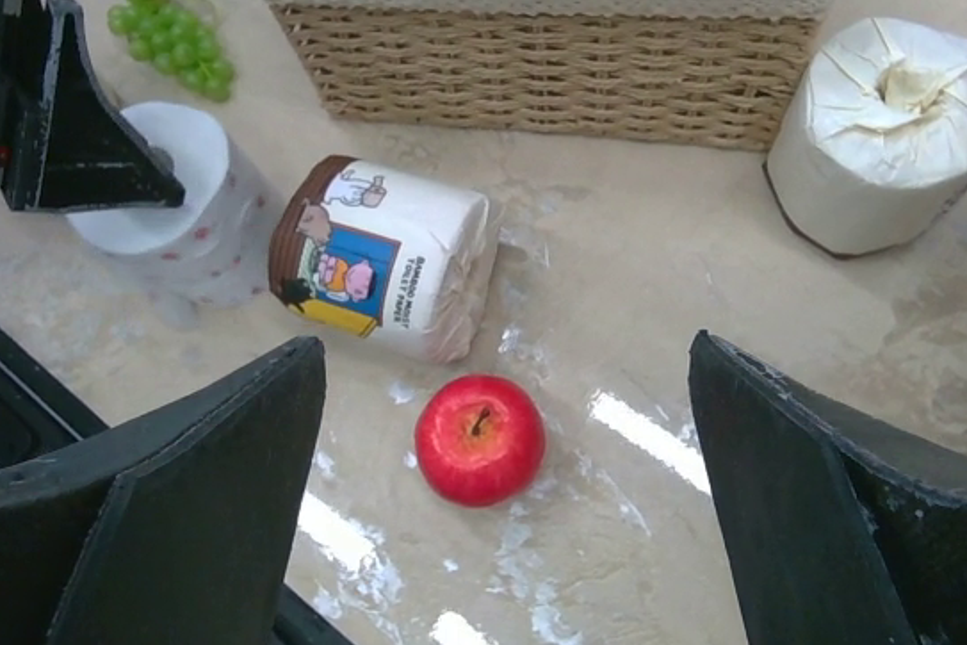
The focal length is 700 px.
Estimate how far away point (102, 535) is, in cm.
6.8
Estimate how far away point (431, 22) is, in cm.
44.6
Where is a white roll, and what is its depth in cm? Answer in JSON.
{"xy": [894, 120], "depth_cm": 38.2}
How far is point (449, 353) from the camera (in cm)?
44.5
